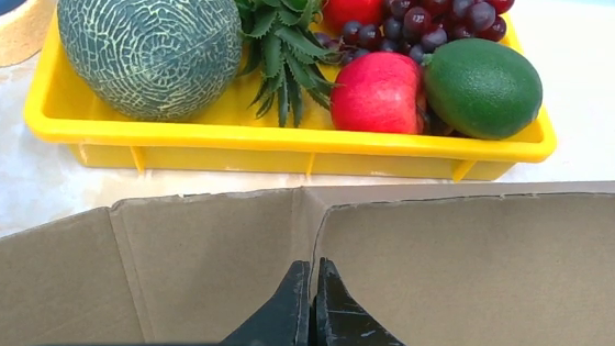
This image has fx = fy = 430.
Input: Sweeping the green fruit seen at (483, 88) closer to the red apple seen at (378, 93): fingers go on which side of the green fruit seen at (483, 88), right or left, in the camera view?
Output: Right.
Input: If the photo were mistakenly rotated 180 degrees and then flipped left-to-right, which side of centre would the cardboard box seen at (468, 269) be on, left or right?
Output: Right.
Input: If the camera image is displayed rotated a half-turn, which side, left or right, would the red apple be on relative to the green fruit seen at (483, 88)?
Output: Right.
